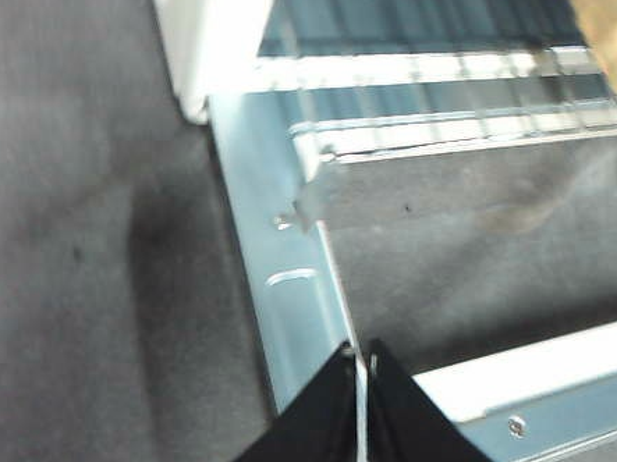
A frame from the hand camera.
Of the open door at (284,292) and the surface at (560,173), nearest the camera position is the open door at (284,292).
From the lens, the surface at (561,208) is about 33.0 cm away.
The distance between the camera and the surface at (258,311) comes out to 22.4 cm.
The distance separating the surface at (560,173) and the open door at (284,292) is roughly 19.2 cm.
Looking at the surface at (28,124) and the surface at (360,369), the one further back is the surface at (28,124).
